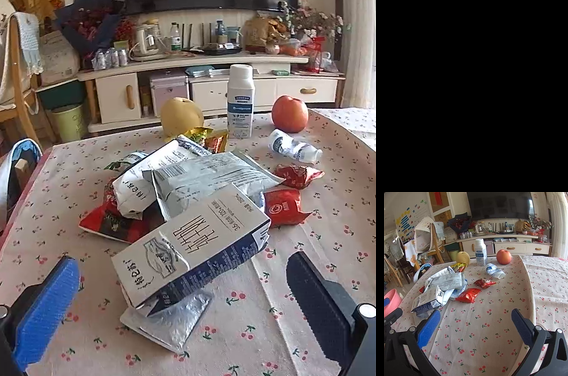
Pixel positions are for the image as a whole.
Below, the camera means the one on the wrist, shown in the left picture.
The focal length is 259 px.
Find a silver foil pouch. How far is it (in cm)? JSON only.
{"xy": [169, 324], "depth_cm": 19.0}
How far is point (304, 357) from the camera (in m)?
0.16
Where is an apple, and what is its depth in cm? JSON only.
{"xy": [290, 113], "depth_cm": 45.9}
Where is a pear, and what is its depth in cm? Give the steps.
Position in the image: (182, 115)
Edges: (161, 121), (199, 107)
Size in pixels = √((199 - 161)² + (121 - 107)²) = 40 px
Physical size ≈ 7.4 cm
Depth = focal length · physical size / size in pixels = 259 · 7.4 / 40 = 47.9 cm
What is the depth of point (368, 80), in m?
1.38
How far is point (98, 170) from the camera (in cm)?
41.3
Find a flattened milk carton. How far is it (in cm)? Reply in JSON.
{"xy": [190, 246], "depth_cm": 20.3}
